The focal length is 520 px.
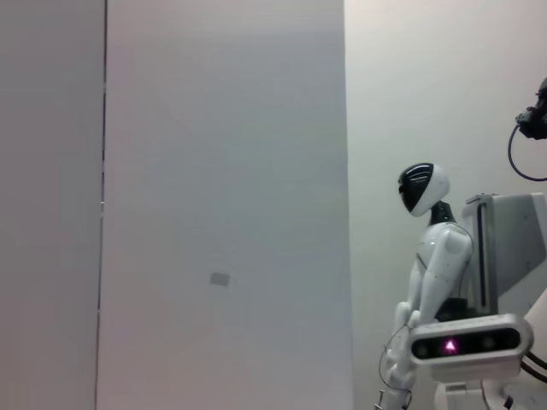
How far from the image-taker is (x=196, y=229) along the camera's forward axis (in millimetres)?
838

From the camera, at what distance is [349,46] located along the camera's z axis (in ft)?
9.448

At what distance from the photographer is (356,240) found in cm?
268.9

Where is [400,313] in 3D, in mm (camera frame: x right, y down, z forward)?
(550, 442, 2168)

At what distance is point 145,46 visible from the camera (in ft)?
2.887

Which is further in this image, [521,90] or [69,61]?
[521,90]

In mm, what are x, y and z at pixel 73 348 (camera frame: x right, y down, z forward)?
(-289, 211, 786)

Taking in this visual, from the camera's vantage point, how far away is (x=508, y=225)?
1.884 m

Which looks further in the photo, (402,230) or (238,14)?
(402,230)

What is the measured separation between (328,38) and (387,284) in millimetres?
1938

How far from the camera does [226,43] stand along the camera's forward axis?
861 millimetres

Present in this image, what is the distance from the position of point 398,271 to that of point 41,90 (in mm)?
2167

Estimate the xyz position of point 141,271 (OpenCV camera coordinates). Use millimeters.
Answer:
(-203, 103, 843)

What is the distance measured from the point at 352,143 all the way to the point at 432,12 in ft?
2.803

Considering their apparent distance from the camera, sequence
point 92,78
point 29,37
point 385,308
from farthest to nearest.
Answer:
1. point 385,308
2. point 92,78
3. point 29,37

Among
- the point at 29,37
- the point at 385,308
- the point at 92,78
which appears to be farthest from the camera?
the point at 385,308

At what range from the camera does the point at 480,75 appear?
2762 mm

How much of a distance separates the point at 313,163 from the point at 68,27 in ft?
1.384

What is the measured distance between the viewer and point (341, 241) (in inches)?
31.66

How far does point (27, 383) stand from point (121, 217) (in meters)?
0.286

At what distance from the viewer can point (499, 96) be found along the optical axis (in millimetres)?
2732

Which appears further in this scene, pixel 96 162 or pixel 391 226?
pixel 391 226

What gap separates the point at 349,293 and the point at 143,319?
330mm
